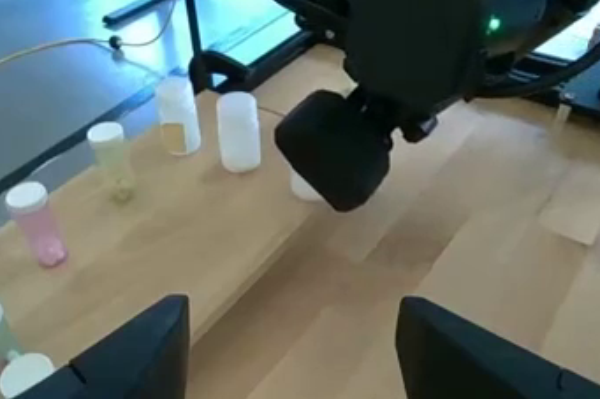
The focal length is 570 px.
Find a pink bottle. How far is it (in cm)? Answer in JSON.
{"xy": [27, 199], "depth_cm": 38.1}
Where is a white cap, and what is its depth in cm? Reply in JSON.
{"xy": [30, 364], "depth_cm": 28.2}
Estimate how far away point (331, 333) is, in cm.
41.2
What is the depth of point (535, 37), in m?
0.266
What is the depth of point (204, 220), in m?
0.442
